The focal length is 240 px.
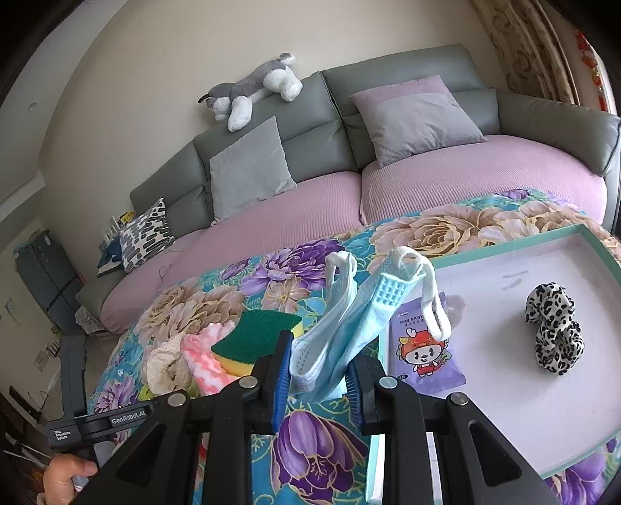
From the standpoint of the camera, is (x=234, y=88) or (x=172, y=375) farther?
(x=234, y=88)

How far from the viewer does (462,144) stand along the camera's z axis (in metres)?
0.583

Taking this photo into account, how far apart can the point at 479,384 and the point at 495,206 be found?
0.311 metres

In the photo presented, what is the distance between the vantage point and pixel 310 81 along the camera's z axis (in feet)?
2.796

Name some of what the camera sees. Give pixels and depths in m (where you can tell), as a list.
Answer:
- leopard-print scrunchie (555, 333)
- pink cover (310, 202): 0.665 m
- purple wipes pack (422, 349): 0.185 m
- light blue face mask (349, 322): 0.098 m
- green-and-yellow sponge (252, 342): 0.223 m
- white tray (516, 388)

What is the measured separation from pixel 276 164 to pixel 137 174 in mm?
1366

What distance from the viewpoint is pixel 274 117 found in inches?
35.53

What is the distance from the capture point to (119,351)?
1.417 ft

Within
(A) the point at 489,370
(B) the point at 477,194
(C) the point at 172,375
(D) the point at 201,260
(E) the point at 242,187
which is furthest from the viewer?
(E) the point at 242,187

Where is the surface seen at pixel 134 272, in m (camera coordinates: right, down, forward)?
(-1.004, -0.010, 1.057)

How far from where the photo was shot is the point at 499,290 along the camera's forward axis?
195mm

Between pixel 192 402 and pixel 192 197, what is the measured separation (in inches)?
53.58

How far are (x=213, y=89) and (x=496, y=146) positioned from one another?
135.4 centimetres

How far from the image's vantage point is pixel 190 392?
255 mm

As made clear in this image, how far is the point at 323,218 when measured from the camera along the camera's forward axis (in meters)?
0.557

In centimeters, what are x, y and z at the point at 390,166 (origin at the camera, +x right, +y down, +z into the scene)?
(23.7, -33.5, 66.3)

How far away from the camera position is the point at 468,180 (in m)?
0.415

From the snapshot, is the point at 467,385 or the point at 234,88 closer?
the point at 467,385
